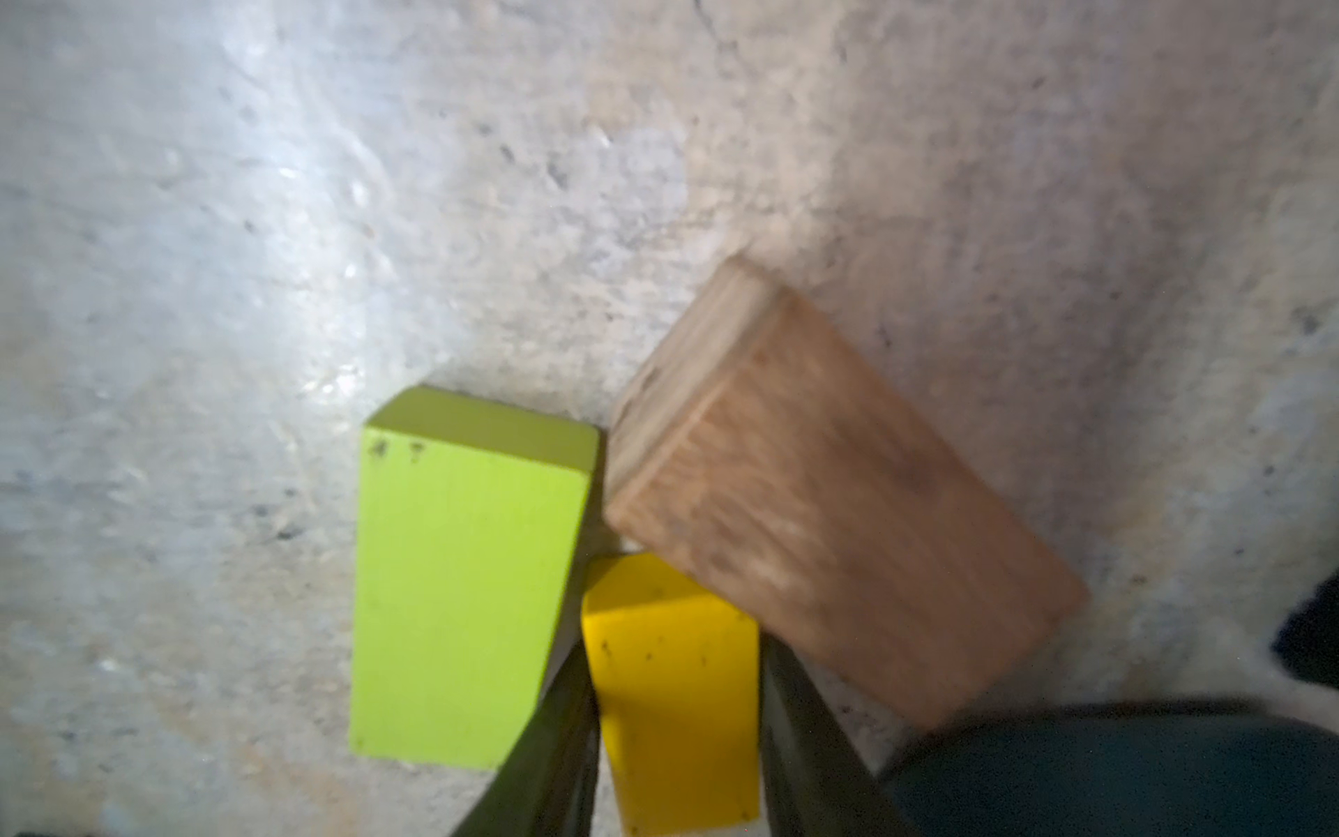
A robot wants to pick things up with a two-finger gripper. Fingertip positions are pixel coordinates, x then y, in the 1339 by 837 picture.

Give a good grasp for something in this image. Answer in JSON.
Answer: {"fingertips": [[610, 675], [720, 163]]}

